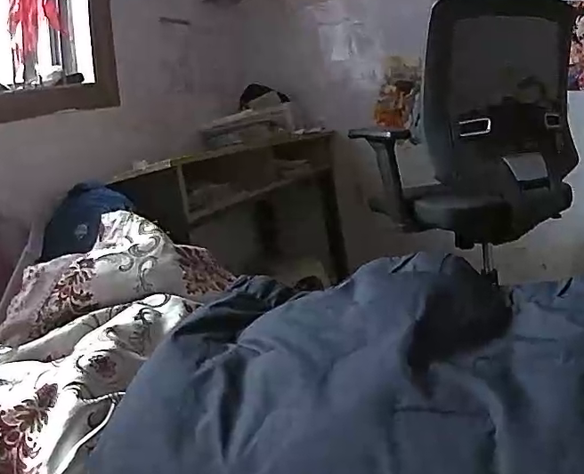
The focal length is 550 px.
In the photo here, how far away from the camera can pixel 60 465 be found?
1.502ft

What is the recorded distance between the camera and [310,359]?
1.270ft

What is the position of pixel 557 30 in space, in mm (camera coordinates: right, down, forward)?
(605, -546, 1176)

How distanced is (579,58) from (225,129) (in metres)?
1.303

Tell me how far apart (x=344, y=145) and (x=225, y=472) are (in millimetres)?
1927

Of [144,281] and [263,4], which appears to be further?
[263,4]

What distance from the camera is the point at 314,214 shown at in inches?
89.17

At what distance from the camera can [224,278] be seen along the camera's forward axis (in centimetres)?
103.9

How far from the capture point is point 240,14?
2.217 m

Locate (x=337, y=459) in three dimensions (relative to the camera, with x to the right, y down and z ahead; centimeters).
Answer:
(2.4, 13.3, 30.9)

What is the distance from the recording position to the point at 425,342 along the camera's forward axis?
36.5cm

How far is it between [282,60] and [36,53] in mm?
1085

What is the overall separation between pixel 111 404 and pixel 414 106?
176.7 centimetres

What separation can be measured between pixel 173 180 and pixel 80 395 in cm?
72.3

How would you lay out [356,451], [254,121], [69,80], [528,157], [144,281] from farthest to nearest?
[254,121], [69,80], [528,157], [144,281], [356,451]

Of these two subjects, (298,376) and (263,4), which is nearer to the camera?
(298,376)

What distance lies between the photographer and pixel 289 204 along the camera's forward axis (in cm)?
229.8

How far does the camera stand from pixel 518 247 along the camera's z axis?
6.565ft

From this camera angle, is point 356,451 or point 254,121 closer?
point 356,451

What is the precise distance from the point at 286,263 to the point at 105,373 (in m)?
1.345

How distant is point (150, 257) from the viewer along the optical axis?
94.9 centimetres

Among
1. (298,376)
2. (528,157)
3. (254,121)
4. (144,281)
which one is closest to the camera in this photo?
(298,376)

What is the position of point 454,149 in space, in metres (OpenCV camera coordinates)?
(0.357, -0.206, 1.198)
